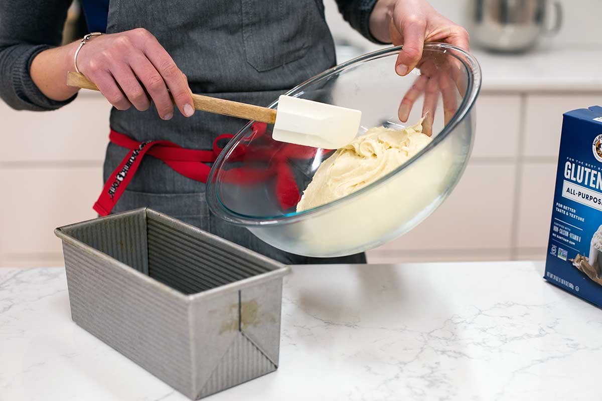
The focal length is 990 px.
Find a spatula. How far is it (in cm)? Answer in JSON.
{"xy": [283, 120], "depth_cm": 93.0}
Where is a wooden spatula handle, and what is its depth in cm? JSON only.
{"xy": [198, 103], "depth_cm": 91.7}
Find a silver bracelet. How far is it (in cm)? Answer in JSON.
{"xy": [82, 45], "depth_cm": 95.8}
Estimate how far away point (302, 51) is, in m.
1.15
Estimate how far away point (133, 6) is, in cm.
106.4
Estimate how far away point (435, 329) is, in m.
0.91
